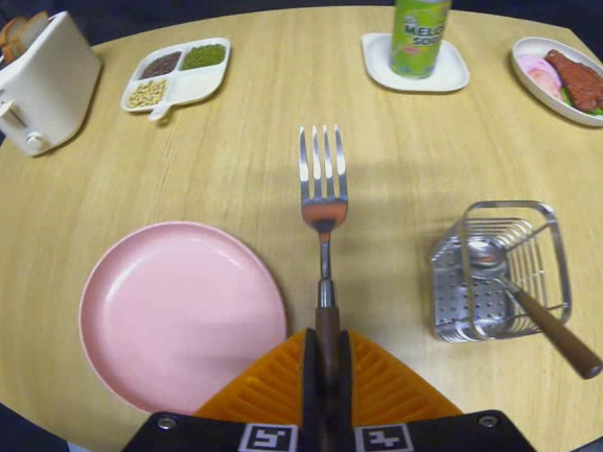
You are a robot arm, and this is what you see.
- Is pixel (249, 359) less than 600 millimetres from the camera?
A) No
B) Yes
- B) Yes
- Would you say the empty pink plate seen at (181, 315) sits under 100 millimetres away from the camera?
A) No
B) Yes
- A) No
- Tell me how far into the scene pixel (308, 50) sits, measured from the camera.
A) 461 millimetres
B) 211 millimetres
- A) 461 millimetres
- Pixel (479, 143) — depth?
A) 1176 millimetres
B) 347 millimetres
C) 188 millimetres
D) 639 millimetres
- B) 347 millimetres
- How distant is pixel (158, 240) from the empty pink plate seen at (181, 315)?
A) 126 millimetres
B) 87 millimetres
- B) 87 millimetres
- What's the distance between pixel (154, 320) and pixel (308, 50)?
A) 469 millimetres
B) 1019 millimetres
- A) 469 millimetres
- If I'm looking through this camera, how far away is pixel (216, 111)?
A) 799 millimetres
B) 422 millimetres
C) 1510 millimetres
D) 223 millimetres
- B) 422 millimetres
